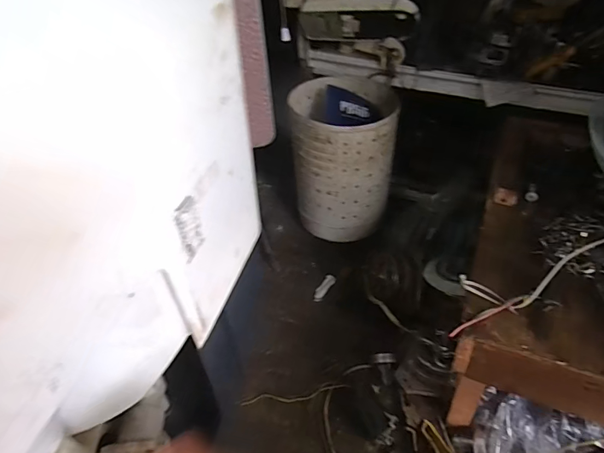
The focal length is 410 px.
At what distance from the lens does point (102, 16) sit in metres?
0.284

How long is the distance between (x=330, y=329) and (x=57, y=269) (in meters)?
0.730

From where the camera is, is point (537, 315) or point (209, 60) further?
point (537, 315)

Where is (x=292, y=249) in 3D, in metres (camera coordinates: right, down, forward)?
(-0.022, 0.061, 1.104)

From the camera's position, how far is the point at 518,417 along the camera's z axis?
0.675m

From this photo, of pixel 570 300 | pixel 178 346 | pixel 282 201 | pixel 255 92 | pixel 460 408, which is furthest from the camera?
pixel 282 201

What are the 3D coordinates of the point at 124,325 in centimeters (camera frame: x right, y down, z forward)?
(-16.1, 9.0, 38.8)

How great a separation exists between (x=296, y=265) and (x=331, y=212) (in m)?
0.170

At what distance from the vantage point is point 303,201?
1.050 meters

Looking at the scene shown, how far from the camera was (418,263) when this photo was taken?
0.899 meters

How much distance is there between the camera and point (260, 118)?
2.809 ft

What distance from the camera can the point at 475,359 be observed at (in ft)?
1.814

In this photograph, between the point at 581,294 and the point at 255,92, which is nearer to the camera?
the point at 581,294

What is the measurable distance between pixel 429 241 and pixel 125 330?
2.243 feet

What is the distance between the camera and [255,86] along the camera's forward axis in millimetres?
811

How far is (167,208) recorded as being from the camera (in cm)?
39.6

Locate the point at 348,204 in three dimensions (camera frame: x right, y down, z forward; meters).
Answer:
(0.115, -0.053, 0.991)

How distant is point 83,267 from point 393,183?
3.467 ft

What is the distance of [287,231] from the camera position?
1.161m

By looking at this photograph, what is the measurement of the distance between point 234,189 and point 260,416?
48.3 cm

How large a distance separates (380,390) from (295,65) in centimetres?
81.2

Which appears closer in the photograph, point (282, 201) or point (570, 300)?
point (570, 300)

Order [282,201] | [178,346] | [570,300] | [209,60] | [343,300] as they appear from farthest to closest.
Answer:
[282,201] > [343,300] > [570,300] > [178,346] > [209,60]
